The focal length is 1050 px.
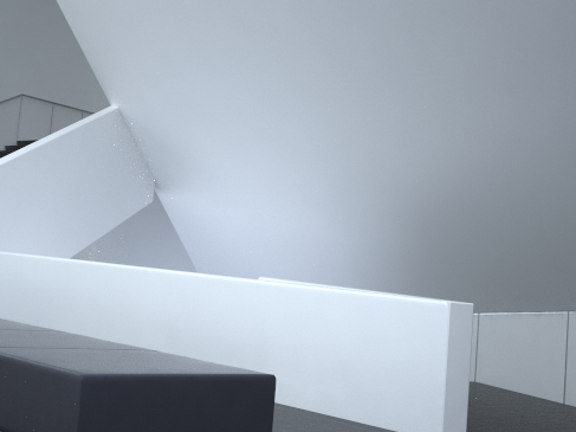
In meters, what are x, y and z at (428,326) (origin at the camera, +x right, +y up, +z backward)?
(1.12, -0.87, -8.71)

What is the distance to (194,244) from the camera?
20645mm

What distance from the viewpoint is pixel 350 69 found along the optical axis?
11.8 m

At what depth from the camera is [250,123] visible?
14715 millimetres

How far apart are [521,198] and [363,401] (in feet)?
11.4

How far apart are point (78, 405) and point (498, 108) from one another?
6211 millimetres

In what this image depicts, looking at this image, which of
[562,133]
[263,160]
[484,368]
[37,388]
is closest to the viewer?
[37,388]

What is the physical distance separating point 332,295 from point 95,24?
319 inches

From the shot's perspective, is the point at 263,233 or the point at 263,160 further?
the point at 263,233

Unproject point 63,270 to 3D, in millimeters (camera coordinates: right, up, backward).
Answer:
(-2691, -658, -12469)

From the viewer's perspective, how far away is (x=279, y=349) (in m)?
9.85

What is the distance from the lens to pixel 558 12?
894cm

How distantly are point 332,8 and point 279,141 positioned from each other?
3.60 meters

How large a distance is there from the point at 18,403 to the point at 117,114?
12.3 metres

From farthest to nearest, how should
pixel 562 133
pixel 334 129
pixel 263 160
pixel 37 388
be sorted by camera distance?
pixel 263 160 > pixel 334 129 > pixel 562 133 > pixel 37 388

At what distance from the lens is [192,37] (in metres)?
13.9

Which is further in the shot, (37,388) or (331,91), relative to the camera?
(331,91)

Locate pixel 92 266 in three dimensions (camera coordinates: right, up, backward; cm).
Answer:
(-225, -59, -1205)

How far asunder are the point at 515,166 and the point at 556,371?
2.93 m

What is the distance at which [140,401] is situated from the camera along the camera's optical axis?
5.90 m

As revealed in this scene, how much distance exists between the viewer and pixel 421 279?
48.3 feet

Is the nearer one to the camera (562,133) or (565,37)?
(565,37)

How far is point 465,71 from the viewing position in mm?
10435
